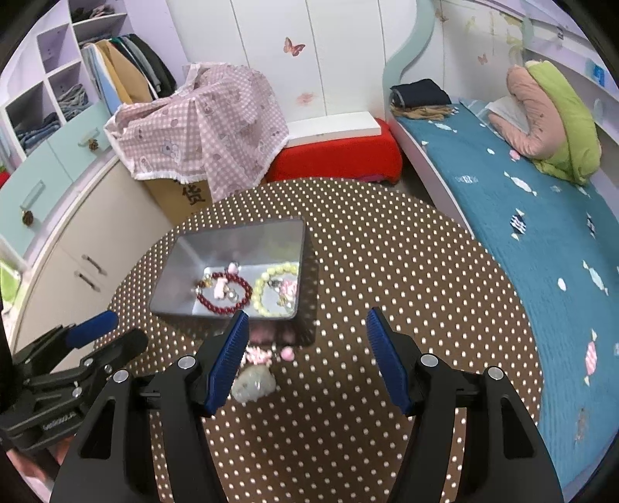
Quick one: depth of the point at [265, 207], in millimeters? 341
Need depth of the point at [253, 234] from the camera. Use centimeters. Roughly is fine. 23
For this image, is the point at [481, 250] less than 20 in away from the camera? Yes
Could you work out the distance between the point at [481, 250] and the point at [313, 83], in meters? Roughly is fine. 1.42
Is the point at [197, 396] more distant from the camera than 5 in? No
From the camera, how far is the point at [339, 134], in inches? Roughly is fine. 46
